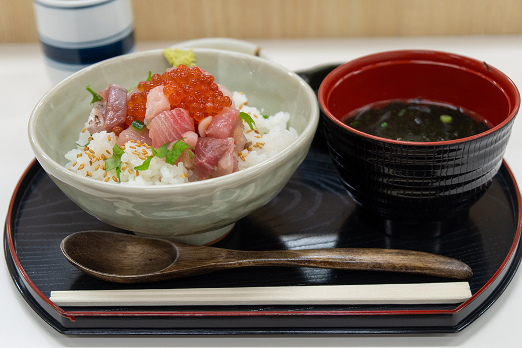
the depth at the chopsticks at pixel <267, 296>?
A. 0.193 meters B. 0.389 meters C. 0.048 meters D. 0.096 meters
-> B
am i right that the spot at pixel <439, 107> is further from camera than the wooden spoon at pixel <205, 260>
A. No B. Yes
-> B
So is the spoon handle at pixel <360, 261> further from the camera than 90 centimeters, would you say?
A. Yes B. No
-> B
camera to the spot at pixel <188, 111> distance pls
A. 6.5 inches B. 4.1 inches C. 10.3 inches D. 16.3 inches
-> D
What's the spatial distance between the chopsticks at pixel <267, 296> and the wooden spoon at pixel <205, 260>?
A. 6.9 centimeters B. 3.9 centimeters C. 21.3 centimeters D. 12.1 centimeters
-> B
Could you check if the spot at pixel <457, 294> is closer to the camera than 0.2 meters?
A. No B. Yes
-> A
